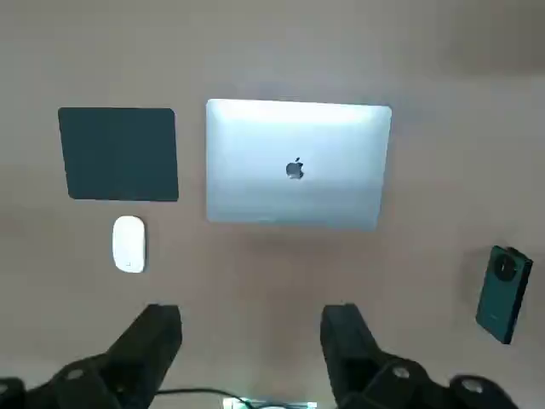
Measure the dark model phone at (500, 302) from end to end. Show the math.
Physical span ≈ 16.0 cm
Edge pixels: (493, 335), (514, 248)
Apparent span = √((514 - 493)² + (335 - 248)²) = 89 px
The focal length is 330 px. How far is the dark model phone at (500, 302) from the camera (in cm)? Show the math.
Distance from the camera = focal length × physical span / apparent span = 330 × 16.0 / 89 = 59.3 cm
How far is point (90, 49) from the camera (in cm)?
54.3
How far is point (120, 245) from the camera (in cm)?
61.3
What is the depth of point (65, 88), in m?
0.560
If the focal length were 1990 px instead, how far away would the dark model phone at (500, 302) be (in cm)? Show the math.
Distance from the camera = focal length × physical span / apparent span = 1990 × 16.0 / 89 = 357.8 cm
